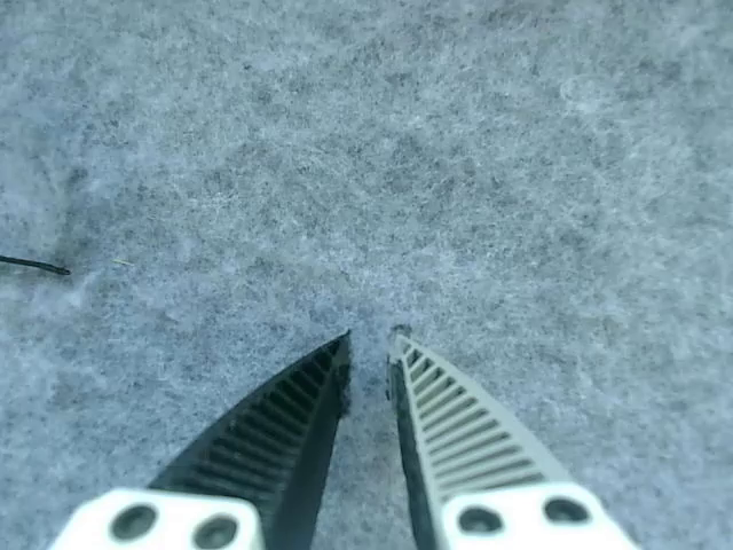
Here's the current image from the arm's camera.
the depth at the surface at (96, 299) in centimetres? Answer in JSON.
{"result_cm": 14.3}
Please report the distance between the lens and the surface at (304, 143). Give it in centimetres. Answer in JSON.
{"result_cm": 13.8}
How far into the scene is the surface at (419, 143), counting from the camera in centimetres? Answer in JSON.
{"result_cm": 13.5}
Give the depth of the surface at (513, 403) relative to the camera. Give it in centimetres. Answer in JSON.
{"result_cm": 13.0}
